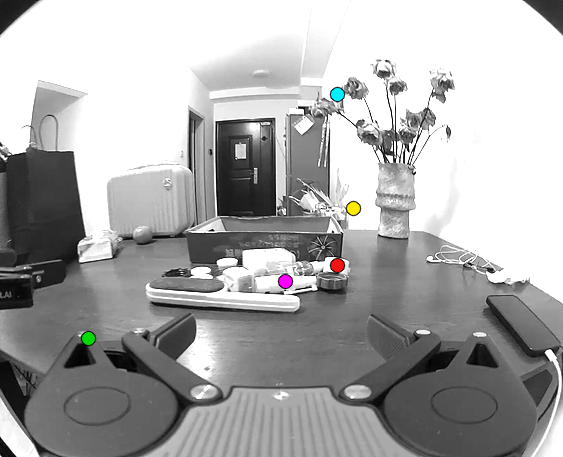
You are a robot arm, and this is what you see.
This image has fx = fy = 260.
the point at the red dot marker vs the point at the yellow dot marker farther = point at the yellow dot marker
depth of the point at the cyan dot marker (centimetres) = 223.6
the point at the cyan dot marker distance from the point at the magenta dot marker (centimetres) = 253.4
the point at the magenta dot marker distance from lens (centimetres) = 39.0
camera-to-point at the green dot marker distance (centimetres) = 6.8
